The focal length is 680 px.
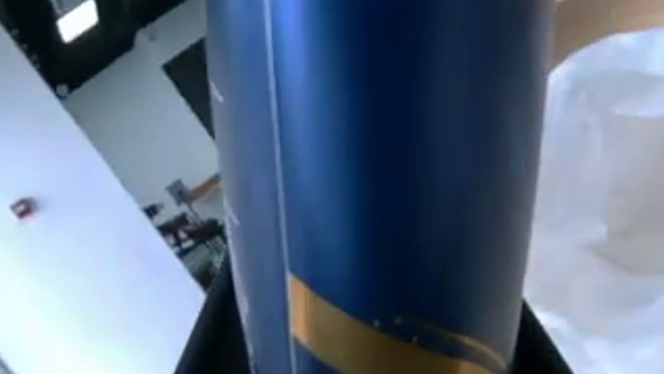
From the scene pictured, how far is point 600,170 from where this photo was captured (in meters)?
0.498

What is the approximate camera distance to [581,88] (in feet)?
1.558

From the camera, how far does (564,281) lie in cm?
45.6

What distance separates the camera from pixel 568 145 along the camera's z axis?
0.494 metres
